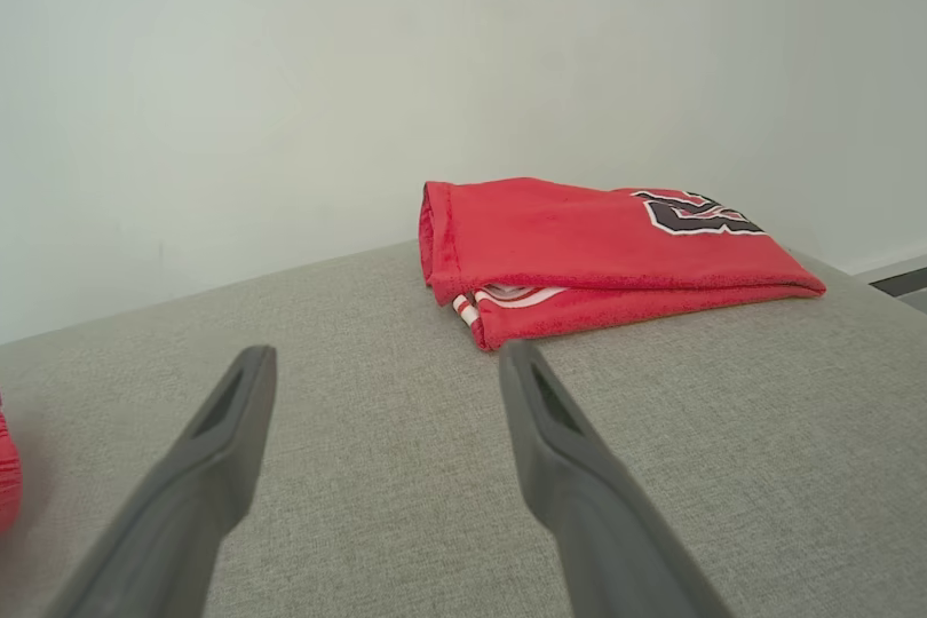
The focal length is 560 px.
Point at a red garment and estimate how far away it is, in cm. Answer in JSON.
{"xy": [552, 258], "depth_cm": 33.3}
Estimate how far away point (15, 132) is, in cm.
53.8
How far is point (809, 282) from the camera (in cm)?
31.0
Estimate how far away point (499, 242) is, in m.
0.355
